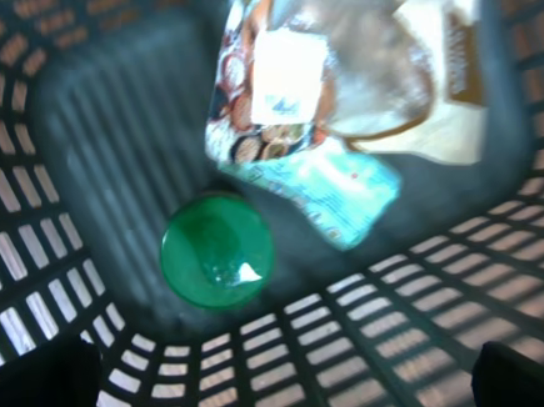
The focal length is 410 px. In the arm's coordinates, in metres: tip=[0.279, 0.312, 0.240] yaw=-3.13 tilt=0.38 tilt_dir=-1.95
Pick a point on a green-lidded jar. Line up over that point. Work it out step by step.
Green-lidded jar: at (219, 257)
Going straight down, the gripper lands at: (243, 249)
Gap right in the picture ≈ -0.014 m
Gap up in the picture ≈ -0.005 m
Picture right, in the arm's axes = (cos(yaw), sin(yaw)) = (cos(-3.13), sin(-3.13)) = (-1.000, -0.012)
Picture up, in the arm's axes = (-sin(yaw), cos(yaw)) = (0.012, -1.000)
Move = gap right × picture right + gap up × picture up = -0.014 × (-1.000, -0.012) + (-0.005) × (0.012, -1.000) = (0.014, 0.005) m
Goal = tip + move = (0.279, 0.312) + (0.014, 0.005) = (0.293, 0.317) m
Distance to move = √(0.014² + 0.005²) = 0.015 m
Lined up before moving (within 0.02 m)? 0.015 < 0.02, so yes
